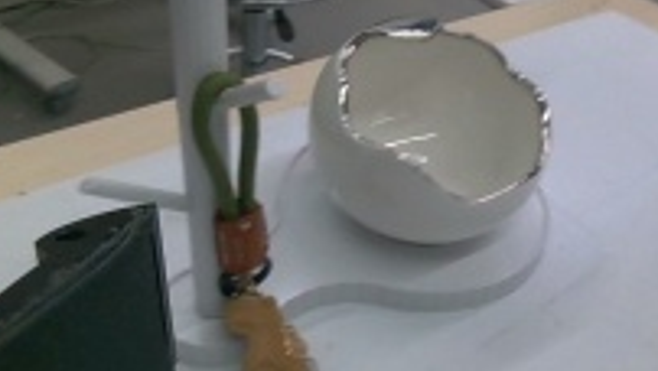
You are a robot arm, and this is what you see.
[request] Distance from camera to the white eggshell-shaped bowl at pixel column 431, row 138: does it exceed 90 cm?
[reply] no
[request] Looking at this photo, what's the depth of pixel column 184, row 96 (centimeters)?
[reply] Estimated at 28.0 cm.
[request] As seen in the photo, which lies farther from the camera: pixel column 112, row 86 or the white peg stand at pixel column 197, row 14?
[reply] It would be pixel column 112, row 86.
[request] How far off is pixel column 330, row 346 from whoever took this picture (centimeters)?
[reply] I'd say 36.1 cm.
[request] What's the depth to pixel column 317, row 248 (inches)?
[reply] Around 15.6 in.
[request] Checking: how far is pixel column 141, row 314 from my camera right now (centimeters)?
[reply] 8.4 cm from the camera.
